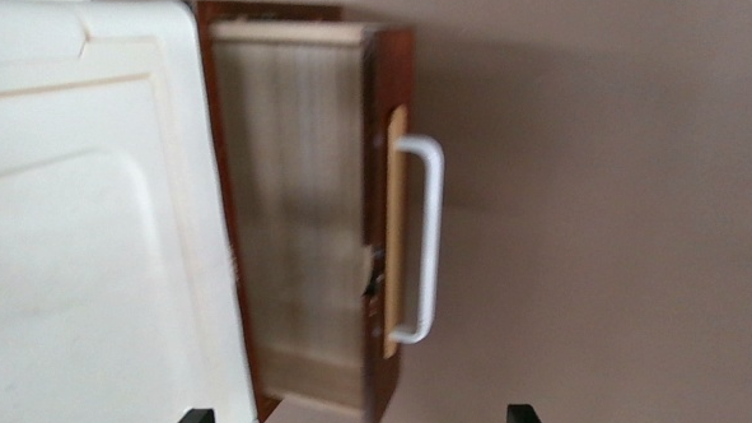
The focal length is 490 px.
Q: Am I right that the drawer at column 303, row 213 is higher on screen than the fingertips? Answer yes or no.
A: Yes.
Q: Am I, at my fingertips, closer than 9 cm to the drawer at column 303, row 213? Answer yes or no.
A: No.
